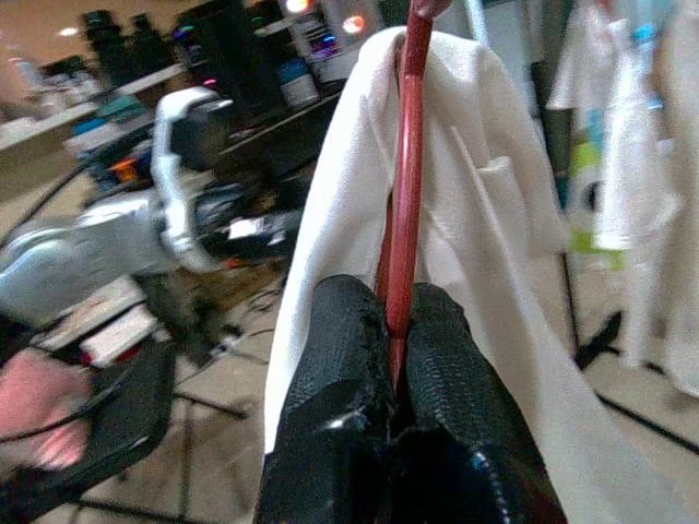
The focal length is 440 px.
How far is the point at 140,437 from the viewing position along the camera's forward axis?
864mm

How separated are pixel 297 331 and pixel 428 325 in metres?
0.036

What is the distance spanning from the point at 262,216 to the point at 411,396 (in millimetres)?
235

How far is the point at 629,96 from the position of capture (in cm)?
55.7

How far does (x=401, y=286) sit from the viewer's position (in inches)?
3.05

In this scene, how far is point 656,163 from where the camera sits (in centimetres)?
58.1

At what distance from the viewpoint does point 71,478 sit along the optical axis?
0.853 m

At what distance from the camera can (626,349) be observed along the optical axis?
771mm

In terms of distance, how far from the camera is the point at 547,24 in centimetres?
77.0

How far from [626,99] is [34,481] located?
1.197 meters

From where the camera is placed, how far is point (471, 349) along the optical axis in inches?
2.65

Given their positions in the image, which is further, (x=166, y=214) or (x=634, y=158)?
(x=634, y=158)

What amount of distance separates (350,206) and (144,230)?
0.859 ft

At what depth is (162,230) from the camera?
1.037 ft

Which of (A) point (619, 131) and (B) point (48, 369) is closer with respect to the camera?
(A) point (619, 131)

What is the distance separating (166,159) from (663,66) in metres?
0.732

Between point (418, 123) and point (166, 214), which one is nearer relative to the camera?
point (418, 123)

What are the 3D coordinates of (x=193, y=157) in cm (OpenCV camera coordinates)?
(-10.2, -6.5, 28.9)

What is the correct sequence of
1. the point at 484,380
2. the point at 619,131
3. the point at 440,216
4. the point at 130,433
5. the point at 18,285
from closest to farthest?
the point at 484,380 < the point at 440,216 < the point at 18,285 < the point at 619,131 < the point at 130,433

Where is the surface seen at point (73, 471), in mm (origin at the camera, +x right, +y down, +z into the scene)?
(-537, 418, 860)

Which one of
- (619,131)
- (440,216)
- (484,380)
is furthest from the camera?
(619,131)

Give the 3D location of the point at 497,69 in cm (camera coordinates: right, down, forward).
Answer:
(4.9, -6.2, 14.5)

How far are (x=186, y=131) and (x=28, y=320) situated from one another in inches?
6.99
